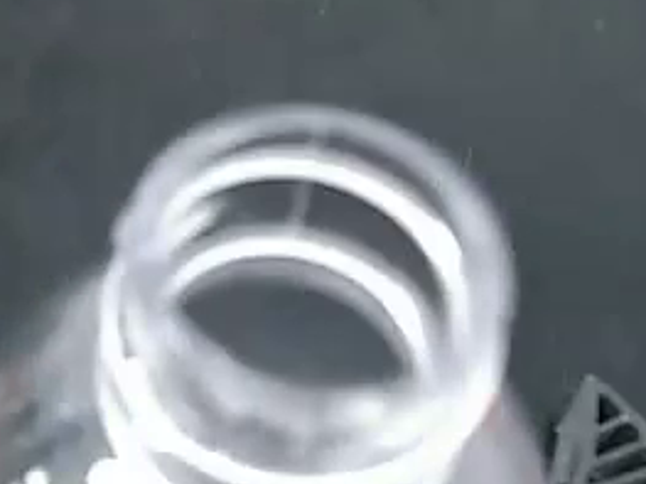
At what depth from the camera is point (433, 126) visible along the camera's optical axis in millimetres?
216

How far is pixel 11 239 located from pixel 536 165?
0.096m

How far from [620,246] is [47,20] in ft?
0.376

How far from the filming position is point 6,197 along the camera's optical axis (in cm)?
19.0

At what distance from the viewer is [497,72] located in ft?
0.745

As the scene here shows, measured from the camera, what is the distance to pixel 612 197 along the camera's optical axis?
212 millimetres

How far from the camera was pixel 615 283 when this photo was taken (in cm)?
20.1

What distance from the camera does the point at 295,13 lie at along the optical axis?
229mm

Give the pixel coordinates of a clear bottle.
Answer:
(308, 426)

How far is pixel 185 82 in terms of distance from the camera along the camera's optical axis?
21.3cm

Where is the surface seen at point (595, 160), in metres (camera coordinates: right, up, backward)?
(0.049, 0.015, -0.217)

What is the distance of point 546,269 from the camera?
7.88 inches

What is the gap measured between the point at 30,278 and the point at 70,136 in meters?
0.032

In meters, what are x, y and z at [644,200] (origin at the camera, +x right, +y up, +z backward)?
(0.056, 0.007, -0.213)
